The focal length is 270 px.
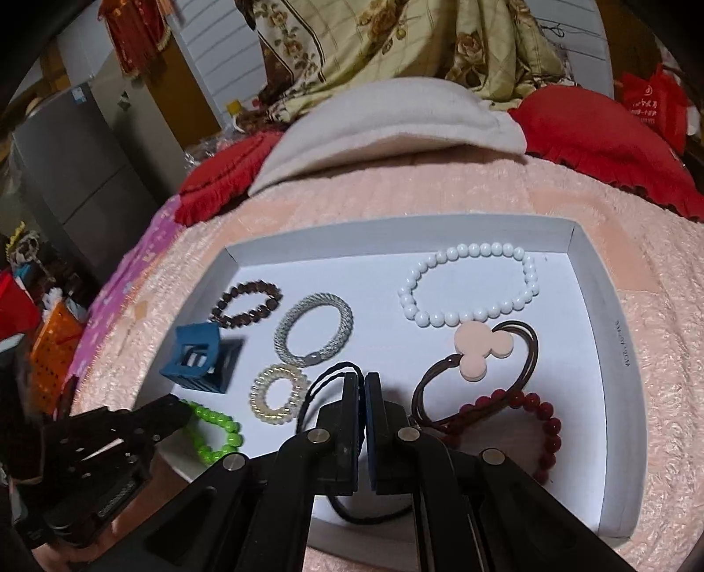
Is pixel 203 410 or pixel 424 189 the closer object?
pixel 203 410

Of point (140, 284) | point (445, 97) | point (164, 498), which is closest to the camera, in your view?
point (164, 498)

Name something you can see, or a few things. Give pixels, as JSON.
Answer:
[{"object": "pink-charm tie", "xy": [479, 347]}, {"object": "black hair tie", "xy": [323, 378]}]

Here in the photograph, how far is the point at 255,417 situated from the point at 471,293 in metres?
0.167

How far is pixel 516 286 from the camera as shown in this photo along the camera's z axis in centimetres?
16.3

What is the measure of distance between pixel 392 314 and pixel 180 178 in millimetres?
1743

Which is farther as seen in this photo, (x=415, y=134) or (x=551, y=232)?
(x=415, y=134)

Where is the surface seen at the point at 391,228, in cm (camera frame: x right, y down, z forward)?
(3.0, -6.6, 20.6)

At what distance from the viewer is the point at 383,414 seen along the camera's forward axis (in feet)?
0.296

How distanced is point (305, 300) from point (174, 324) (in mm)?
130

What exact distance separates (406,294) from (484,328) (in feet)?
0.193

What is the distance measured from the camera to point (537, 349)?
12.2cm

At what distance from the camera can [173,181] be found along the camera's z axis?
128.9 cm

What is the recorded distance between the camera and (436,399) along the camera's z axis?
0.136 m

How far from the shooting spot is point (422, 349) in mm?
158

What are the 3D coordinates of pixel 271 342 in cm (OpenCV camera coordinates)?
(-6.3, 2.3, 20.0)

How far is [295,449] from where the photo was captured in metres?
0.070

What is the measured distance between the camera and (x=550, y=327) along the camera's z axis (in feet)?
0.450
